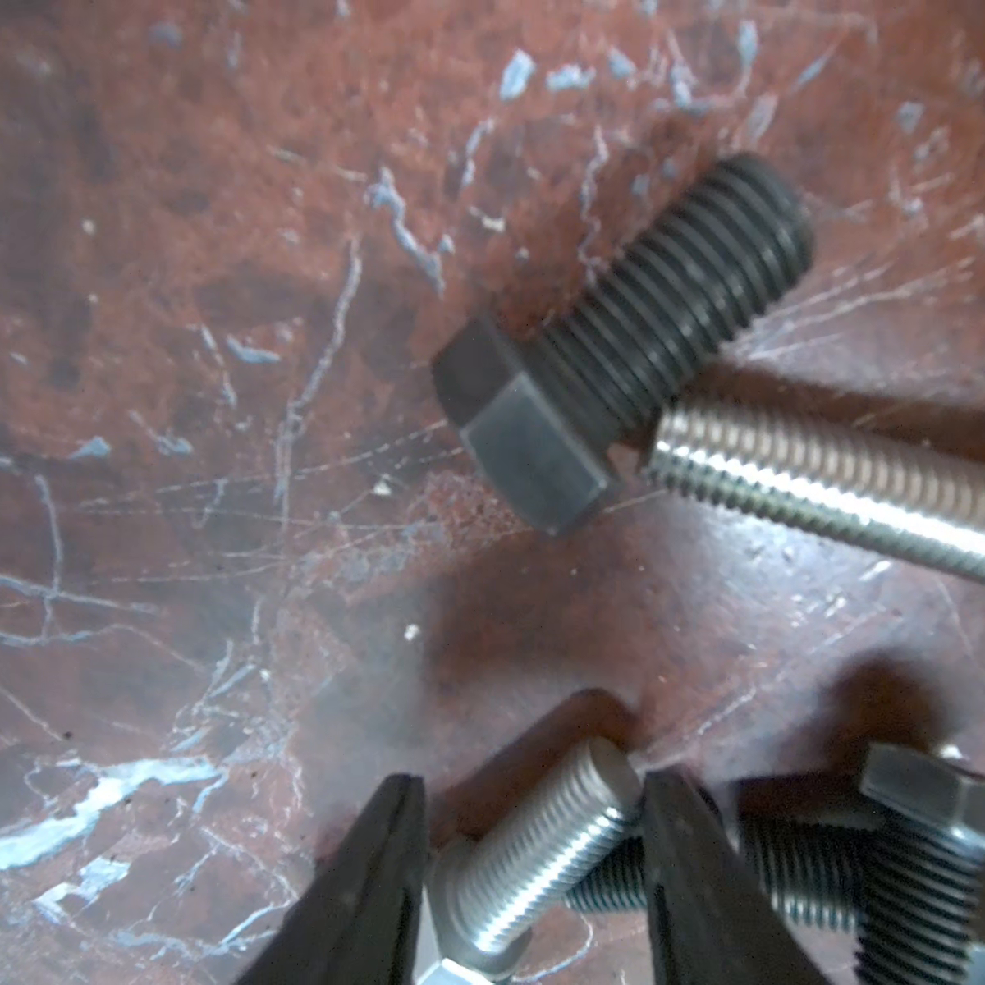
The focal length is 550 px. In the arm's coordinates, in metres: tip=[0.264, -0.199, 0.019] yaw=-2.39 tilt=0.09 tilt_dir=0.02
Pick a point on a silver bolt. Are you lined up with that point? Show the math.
Silver bolt: at (499, 880)
Where the gripper would land: (534, 775)
Offset right in the image: about -0.006 m
Offset up in the image: about -0.019 m
Image right, in the arm's axes = (cos(yaw), sin(yaw)) = (cos(-2.39), sin(-2.39)) = (-0.731, -0.683)
Image up, in the arm's axes = (-sin(yaw), cos(yaw)) = (0.683, -0.731)
Move = offset right * image right + offset up * image up = -0.006 * (-0.731, -0.683) + (-0.019) * (0.683, -0.731) = (-0.009, 0.018) m
New position = tip + move = (0.264, -0.199) + (-0.009, 0.018) = (0.255, -0.181) m
Length of the move = sqrt((-0.009)^2 + 0.018^2) = 0.02012 m
Lined up (within 0.02 m)? 0.02012 >= 0.02, so no
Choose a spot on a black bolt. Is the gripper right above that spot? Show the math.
Black bolt: at (543, 401)
Where the gripper would land: (534, 775)
Offset right in the image: about 0.002 m
Offset up in the image: about 0.071 m
Image right, in the arm's axes = (cos(yaw), sin(yaw)) = (cos(-2.39), sin(-2.39)) = (-0.731, -0.683)
Image up, in the arm's axes = (-sin(yaw), cos(yaw)) = (0.683, -0.731)
Move = offset right * image right + offset up * image up = 0.002 * (-0.731, -0.683) + 0.071 * (0.683, -0.731) = (0.047, -0.053) m
New position = tip + move = (0.264, -0.199) + (0.047, -0.053) = (0.311, -0.252) m
Length of the move = sqrt(0.047^2 + (-0.053)^2) = 0.071 m
Lined up (within 0.02 m)? 0.071 >= 0.02, so no
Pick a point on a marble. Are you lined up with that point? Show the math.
Marble: at (148, 586)
Where the gripper would land: (534, 775)
Offset right in the image: about -0.068 m
Offset up in the image: about 0.032 m
Image right, in the arm's axes = (cos(yaw), sin(yaw)) = (cos(-2.39), sin(-2.39)) = (-0.731, -0.683)
Image up, in the arm's axes = (-sin(yaw), cos(yaw)) = (0.683, -0.731)
Move = offset right * image right + offset up * image up = -0.068 * (-0.731, -0.683) + 0.032 * (0.683, -0.731) = (0.072, 0.023) m
New position = tip + move = (0.264, -0.199) + (0.072, 0.023) = (0.336, -0.176) m
Length of the move = sqrt(0.072^2 + 0.023^2) = 0.076 m
Lined up (within 0.02 m)? 0.076 >= 0.02, so no
